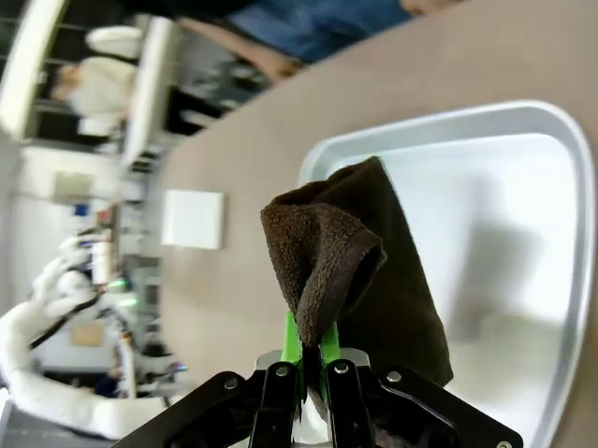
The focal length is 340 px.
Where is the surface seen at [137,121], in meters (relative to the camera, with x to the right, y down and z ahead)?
(-0.928, -0.595, 1.756)

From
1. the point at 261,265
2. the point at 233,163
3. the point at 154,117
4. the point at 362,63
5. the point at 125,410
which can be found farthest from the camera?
the point at 154,117

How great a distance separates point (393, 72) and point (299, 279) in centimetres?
28.5

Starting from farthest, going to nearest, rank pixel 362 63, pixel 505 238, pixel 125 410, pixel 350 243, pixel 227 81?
pixel 227 81, pixel 125 410, pixel 362 63, pixel 505 238, pixel 350 243

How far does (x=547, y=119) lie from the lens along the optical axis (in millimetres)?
187

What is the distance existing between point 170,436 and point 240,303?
0.498 meters

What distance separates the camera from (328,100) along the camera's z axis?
41.0cm

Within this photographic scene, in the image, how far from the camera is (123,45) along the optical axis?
4.365 metres

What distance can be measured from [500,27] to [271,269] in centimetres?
41.1

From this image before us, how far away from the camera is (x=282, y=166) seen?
48.3 centimetres

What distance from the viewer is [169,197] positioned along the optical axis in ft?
2.111

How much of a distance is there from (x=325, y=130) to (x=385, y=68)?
110 millimetres

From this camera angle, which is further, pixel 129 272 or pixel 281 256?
pixel 129 272

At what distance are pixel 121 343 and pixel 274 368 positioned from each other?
271.9 centimetres

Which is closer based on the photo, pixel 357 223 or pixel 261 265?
pixel 357 223

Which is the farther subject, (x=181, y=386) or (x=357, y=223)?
(x=181, y=386)

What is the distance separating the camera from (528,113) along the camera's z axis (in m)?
0.198

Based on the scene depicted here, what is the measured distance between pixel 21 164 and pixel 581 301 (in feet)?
20.091

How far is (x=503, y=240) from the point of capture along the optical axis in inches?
8.95

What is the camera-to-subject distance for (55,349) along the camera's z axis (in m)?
4.284

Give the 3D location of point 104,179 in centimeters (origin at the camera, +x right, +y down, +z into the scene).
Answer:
(-316.6, -74.5, 492.0)

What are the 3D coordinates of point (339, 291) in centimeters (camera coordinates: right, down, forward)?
(1.4, 2.3, 11.5)

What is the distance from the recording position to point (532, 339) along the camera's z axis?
0.644 ft
